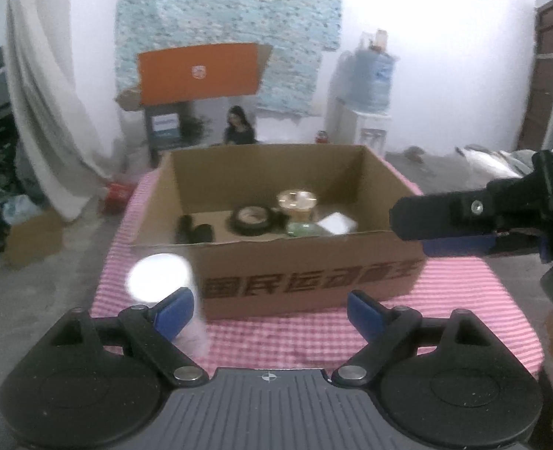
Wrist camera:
the spot at 358,117 vs the open cardboard box at 306,276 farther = the spot at 358,117
est. distance the gold-lidded jar at 296,202 to the tape roll at 250,221 = 74 mm
distance from the pink checked cloth at 306,338 to the white pill bottle at 158,280 = 165 mm
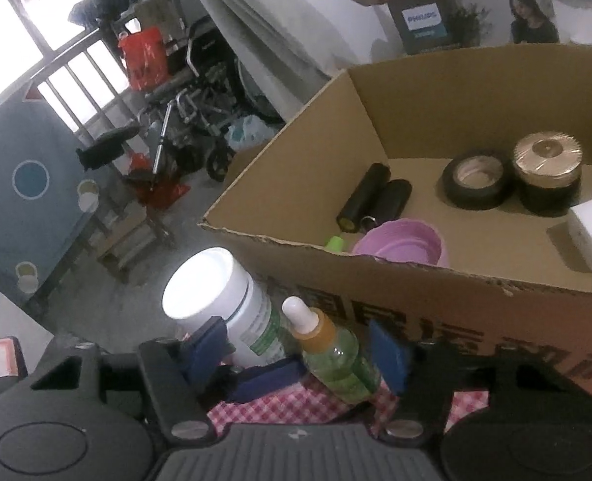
the box at 449,294 vs the pink bowl at 404,240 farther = the pink bowl
est. distance the pink bowl at 404,240 to the spot at 227,116 = 1518 mm
distance from the dropper bottle at 340,363 to the gold-lidded jar at 547,171 = 189 mm
